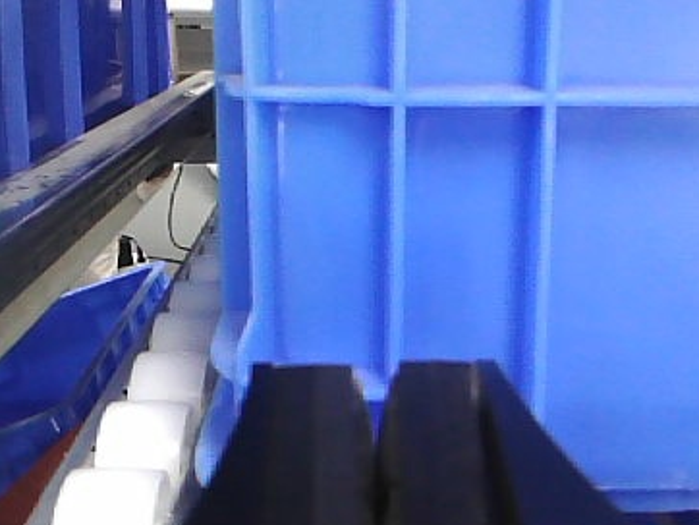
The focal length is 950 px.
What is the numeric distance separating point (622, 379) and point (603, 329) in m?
0.01

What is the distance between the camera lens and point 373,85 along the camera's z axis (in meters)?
0.21

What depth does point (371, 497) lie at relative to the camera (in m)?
0.09

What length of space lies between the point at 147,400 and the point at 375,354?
11.8 centimetres

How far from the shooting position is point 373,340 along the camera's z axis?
0.766 ft

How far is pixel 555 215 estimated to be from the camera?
0.702 feet

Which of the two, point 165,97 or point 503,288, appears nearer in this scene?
point 503,288

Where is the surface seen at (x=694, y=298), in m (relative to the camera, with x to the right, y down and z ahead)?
(0.079, 0.008, 0.221)

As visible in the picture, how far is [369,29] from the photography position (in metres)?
0.20

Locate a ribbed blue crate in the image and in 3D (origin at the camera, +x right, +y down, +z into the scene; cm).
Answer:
(562, 120), at (4.5, -3.0, 20.0)

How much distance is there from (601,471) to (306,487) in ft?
0.55

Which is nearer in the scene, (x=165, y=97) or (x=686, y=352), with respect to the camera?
(x=686, y=352)

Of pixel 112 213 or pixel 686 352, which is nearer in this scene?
pixel 686 352

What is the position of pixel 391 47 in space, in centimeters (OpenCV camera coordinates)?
(0.9, -4.7, 20.3)

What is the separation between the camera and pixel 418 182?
215 mm

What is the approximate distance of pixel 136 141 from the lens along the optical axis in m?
0.59

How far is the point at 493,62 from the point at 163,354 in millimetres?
208

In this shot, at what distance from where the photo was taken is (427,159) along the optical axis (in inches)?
8.32
